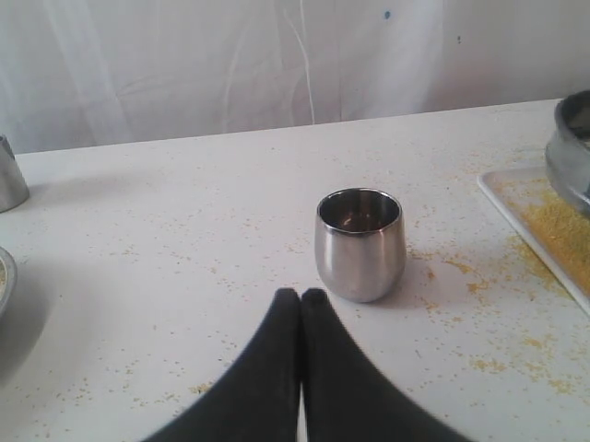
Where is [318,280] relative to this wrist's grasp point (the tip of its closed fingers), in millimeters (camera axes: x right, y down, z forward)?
(20, 38, 277)

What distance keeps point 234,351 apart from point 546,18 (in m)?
0.702

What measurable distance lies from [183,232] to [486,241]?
0.302 m

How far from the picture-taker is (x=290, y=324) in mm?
95

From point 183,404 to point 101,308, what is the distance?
0.132m

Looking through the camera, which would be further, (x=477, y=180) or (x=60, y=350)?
(x=477, y=180)

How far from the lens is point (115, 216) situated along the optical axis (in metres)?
0.522

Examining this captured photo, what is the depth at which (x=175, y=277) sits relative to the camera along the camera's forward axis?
16.34 inches

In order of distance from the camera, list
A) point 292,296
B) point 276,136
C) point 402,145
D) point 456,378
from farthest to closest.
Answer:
1. point 276,136
2. point 402,145
3. point 456,378
4. point 292,296

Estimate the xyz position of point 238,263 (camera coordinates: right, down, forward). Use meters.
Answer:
(-0.052, 0.059, 0.425)

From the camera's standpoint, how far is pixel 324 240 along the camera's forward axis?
1.147 feet

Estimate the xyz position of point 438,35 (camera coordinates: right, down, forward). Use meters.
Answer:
(0.229, -0.262, 0.726)

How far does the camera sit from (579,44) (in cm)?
74.1

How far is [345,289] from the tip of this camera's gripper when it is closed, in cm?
24.5

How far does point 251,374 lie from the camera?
77 mm

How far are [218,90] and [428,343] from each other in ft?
1.881

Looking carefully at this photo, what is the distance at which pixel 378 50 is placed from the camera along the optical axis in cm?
73.7

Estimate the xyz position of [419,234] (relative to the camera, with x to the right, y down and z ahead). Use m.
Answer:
(0.124, 0.033, 0.446)

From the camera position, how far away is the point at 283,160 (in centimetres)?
62.1

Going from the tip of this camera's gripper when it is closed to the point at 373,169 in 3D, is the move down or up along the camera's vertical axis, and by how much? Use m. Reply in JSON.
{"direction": "up", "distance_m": 0.071}

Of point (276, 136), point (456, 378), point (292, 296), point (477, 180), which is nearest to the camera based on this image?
point (292, 296)

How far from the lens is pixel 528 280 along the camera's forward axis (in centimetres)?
38.1

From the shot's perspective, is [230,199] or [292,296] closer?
[292,296]

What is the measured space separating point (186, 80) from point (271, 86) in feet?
0.464

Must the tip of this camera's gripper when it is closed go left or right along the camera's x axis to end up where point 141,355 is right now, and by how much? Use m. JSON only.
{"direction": "left", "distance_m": 0.115}

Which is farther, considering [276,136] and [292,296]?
[276,136]

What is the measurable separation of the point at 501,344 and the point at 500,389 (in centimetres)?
4.0
